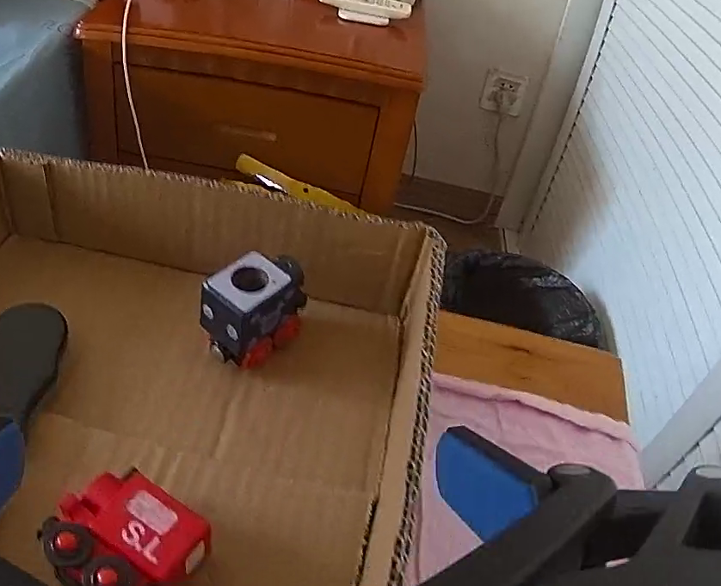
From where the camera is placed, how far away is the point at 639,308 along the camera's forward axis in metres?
0.795

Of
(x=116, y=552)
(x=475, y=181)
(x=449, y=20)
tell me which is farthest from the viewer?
(x=475, y=181)

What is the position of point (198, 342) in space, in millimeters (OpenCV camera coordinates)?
(-82, 25, 317)

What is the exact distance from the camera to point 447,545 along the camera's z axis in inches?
10.95

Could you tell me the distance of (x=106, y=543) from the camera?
20.5 centimetres

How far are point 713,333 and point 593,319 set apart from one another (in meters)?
0.269

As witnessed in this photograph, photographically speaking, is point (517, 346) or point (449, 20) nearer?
point (517, 346)

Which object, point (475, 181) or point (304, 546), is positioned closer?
point (304, 546)

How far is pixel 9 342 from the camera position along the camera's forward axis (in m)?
0.271

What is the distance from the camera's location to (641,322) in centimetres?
78.4

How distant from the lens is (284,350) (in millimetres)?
323

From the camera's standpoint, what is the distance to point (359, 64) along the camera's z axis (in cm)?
77.8

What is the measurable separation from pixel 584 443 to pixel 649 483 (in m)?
0.344

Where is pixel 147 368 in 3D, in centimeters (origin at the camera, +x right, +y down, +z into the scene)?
(-10.3, 3.8, 29.9)

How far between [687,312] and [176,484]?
61.8 cm

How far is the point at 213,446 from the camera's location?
277 millimetres

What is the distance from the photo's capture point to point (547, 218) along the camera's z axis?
1.238 meters

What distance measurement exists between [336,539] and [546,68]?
112.4 cm

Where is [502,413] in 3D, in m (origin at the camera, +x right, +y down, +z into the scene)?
(0.078, 0.064, 0.337)

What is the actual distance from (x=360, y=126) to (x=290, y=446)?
25.05 inches

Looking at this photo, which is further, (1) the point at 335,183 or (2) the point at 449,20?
(2) the point at 449,20

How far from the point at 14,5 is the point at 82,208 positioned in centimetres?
73.3

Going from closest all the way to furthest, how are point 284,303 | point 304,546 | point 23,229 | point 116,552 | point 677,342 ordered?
point 116,552, point 304,546, point 284,303, point 23,229, point 677,342
